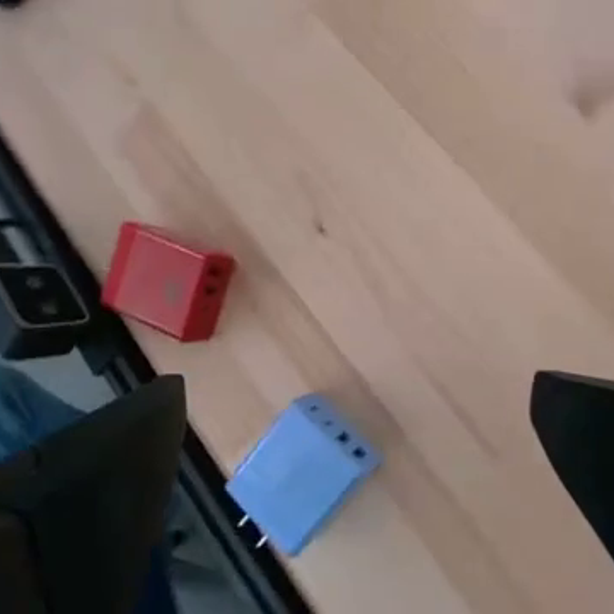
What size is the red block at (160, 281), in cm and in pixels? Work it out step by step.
Real size ≈ 6.0 cm
Edge pixels: (112, 263), (222, 304)
Size in the image = sqrt((222 - 112)^2 + (304 - 263)^2) = 117 px
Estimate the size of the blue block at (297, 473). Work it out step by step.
Real size ≈ 6.2 cm
Edge pixels: (254, 523), (346, 419)
Size in the image = sqrt((346 - 254)^2 + (523 - 419)^2) = 139 px
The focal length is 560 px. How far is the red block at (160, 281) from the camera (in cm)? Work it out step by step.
Distance = focal length * real size / size in the image = 560 * 6.0 / 117 = 28.7 cm
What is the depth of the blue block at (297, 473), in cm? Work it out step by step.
Distance = focal length * real size / size in the image = 560 * 6.2 / 139 = 25.0 cm
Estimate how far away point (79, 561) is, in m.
0.068
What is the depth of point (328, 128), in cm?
26.3
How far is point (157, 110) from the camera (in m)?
0.305
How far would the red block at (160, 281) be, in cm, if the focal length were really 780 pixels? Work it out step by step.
Distance = focal length * real size / size in the image = 780 * 6.0 / 117 = 40.0 cm
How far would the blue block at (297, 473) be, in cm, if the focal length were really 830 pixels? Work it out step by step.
Distance = focal length * real size / size in the image = 830 * 6.2 / 139 = 37.0 cm
